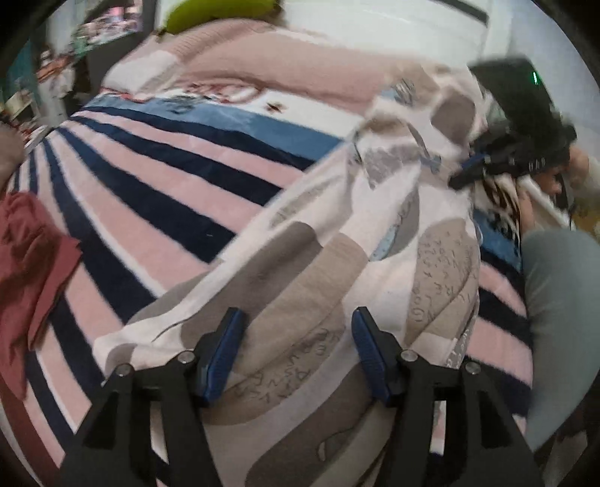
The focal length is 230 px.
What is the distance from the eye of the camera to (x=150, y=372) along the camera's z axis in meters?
0.06

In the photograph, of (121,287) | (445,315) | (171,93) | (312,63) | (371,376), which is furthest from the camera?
(171,93)

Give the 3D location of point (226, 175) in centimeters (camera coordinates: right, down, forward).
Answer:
(-6.9, -7.5, 20.8)

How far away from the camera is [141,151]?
0.24 m

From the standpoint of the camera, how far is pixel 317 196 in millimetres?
169

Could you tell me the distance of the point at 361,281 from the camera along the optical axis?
0.13m

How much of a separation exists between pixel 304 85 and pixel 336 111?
83 mm

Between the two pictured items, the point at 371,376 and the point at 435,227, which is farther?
the point at 435,227

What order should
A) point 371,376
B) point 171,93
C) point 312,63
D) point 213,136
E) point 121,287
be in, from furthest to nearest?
point 171,93 > point 312,63 > point 213,136 > point 121,287 > point 371,376

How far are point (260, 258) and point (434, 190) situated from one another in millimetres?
153

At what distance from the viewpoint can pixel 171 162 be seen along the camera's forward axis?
220 mm

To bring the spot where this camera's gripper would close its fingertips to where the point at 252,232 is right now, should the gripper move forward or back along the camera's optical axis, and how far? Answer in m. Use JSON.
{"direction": "forward", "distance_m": 0.022}

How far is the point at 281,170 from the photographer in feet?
0.71

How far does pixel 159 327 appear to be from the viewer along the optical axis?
10.5cm

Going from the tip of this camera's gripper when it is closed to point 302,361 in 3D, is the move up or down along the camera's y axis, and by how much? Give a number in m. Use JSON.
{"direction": "down", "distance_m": 0.020}

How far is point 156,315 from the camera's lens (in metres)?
0.11

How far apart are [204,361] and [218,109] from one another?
368 mm

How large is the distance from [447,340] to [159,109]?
0.53 meters

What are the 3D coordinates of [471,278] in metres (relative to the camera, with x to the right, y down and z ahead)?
(0.114, 0.017, 0.119)

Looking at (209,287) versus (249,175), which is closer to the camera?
(209,287)

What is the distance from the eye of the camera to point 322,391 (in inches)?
3.83

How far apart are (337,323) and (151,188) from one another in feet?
0.70

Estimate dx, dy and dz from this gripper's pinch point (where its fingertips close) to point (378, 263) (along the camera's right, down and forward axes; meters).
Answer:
(0.049, -0.028, 0.002)

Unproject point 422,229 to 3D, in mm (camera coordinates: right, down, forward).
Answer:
(88, -16, 146)

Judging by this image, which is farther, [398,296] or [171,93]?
[171,93]

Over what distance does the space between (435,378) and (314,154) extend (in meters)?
0.24

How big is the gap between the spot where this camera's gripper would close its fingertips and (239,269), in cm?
4.1
